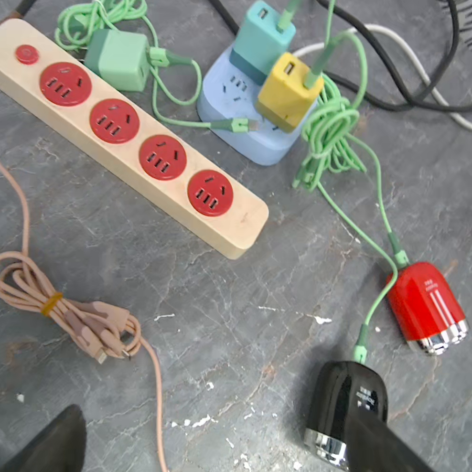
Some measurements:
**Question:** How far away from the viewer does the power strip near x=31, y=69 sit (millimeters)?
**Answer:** about 241 mm

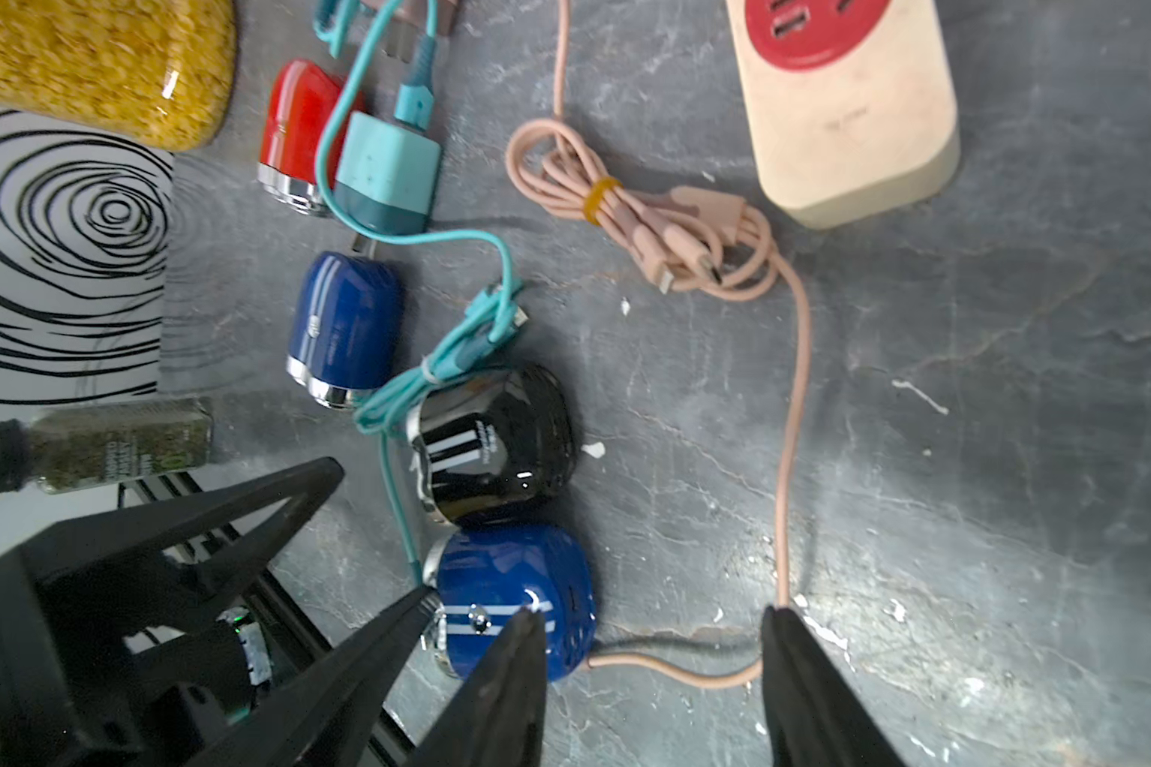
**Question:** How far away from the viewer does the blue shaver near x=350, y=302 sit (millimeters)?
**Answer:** about 241 mm

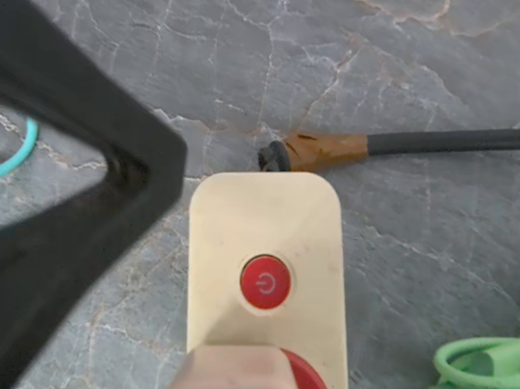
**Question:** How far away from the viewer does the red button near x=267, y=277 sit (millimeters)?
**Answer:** about 128 mm

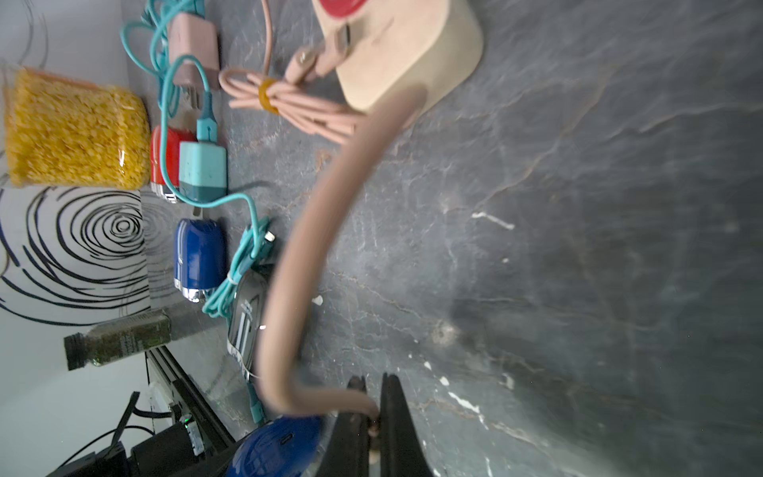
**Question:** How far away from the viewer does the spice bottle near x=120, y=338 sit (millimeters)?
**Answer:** about 365 mm

